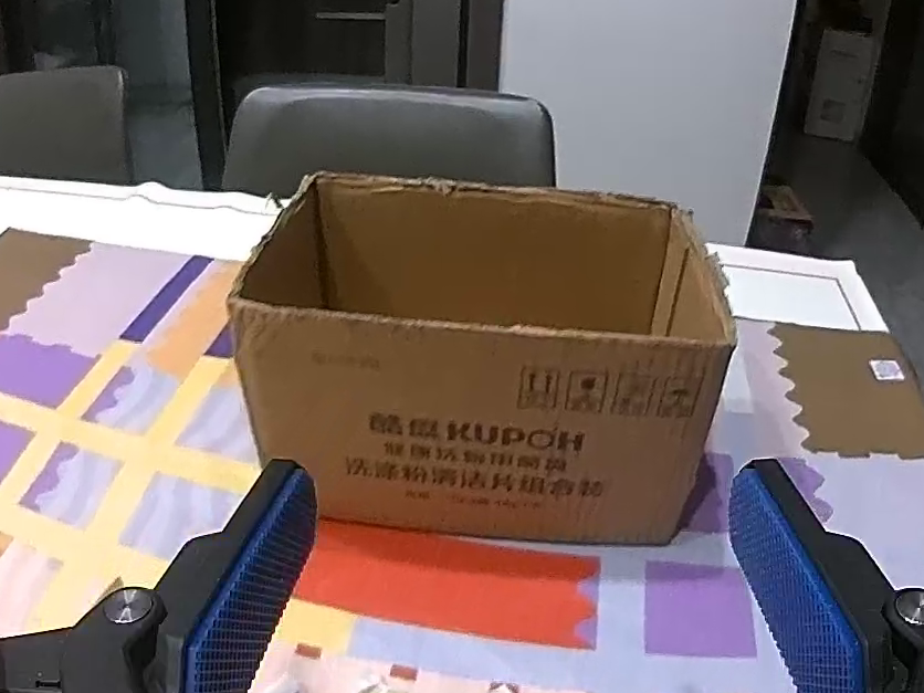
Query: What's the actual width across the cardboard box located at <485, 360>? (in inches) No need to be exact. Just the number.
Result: 9
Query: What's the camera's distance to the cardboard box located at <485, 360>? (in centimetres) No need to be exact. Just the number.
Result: 30
